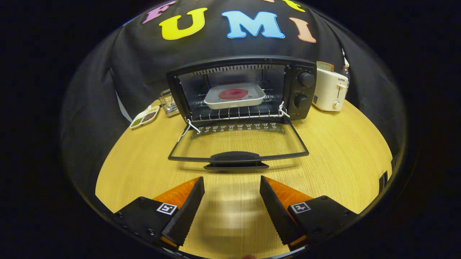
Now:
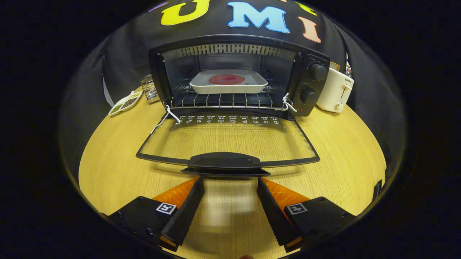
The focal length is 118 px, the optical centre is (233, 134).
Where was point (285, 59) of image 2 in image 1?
[278, 72]
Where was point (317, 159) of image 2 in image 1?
[308, 152]
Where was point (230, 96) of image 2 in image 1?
[236, 109]
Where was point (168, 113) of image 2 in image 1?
[189, 126]
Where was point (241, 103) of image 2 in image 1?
[245, 113]
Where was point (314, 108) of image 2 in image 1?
[313, 110]
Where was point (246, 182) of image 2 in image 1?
[253, 174]
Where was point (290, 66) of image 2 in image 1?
[282, 77]
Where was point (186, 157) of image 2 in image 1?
[207, 156]
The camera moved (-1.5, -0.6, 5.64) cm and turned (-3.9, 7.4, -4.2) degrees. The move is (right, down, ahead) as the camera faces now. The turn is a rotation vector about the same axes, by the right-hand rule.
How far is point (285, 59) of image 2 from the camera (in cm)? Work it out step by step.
Same point in image 1: (278, 72)
Lens distortion: too large to triangulate
Depth ≈ 17.3 cm
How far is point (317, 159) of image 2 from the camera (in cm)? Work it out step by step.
Same point in image 1: (308, 152)
Lens distortion: too large to triangulate
Depth ≈ 12.3 cm
